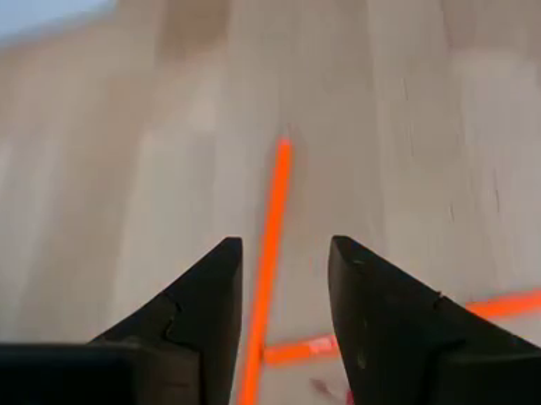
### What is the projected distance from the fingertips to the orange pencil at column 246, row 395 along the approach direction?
6.2 cm.

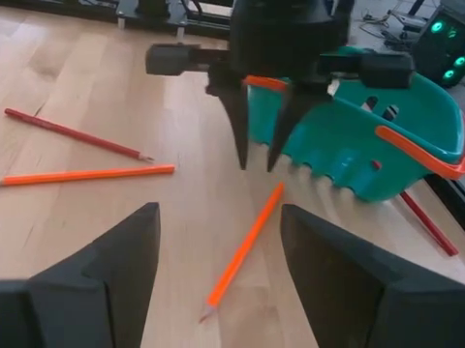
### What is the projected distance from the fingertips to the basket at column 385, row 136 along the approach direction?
17.4 cm.

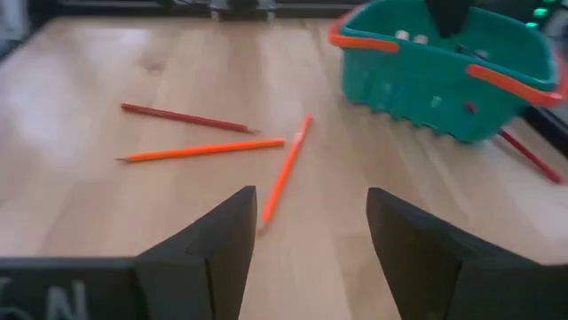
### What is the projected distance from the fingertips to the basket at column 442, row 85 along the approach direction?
20.0 cm.

